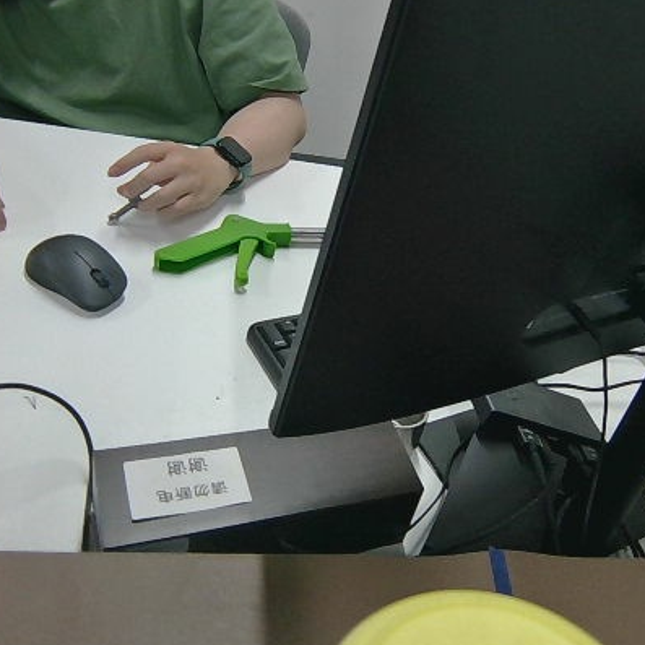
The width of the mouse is 0.064 m.
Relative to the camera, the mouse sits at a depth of 0.724 m.
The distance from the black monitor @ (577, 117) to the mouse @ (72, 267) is 0.526 m.
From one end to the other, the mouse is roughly 0.097 m.
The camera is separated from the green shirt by 1.031 m.
